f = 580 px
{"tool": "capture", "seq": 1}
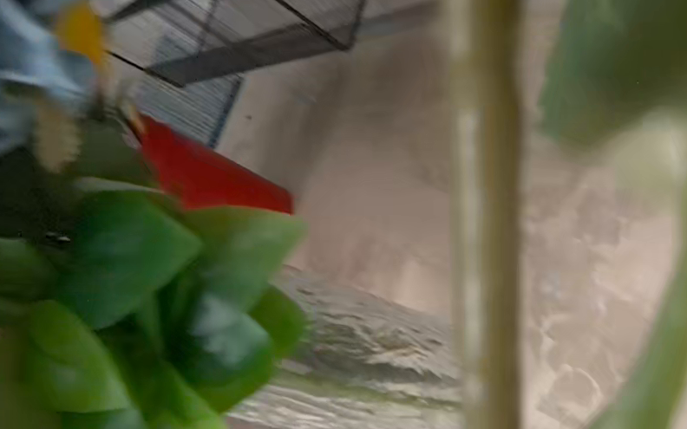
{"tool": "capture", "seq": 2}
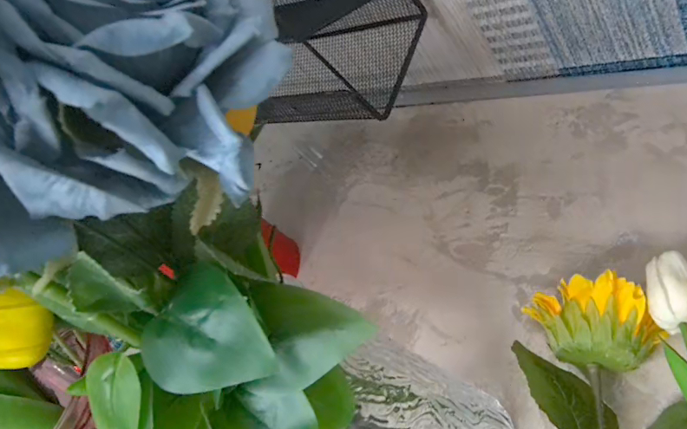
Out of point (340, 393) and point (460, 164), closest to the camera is point (340, 393).
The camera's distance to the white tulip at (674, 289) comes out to 304 millimeters.
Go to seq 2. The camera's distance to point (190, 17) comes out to 183 millimeters.
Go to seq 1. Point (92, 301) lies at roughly 220 millimeters from the camera.
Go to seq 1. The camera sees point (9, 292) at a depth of 229 millimeters.
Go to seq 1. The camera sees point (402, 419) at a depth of 323 millimeters.
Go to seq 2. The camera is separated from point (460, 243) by 511 millimeters.
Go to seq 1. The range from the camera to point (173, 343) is 240 millimeters.
